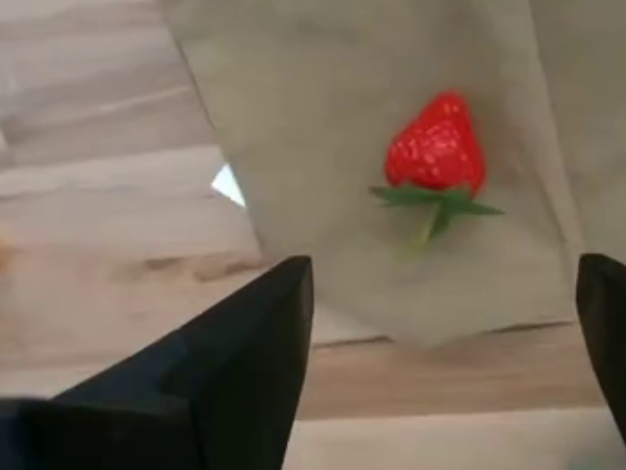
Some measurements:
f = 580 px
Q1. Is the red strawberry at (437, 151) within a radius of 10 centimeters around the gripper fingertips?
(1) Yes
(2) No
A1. (1)

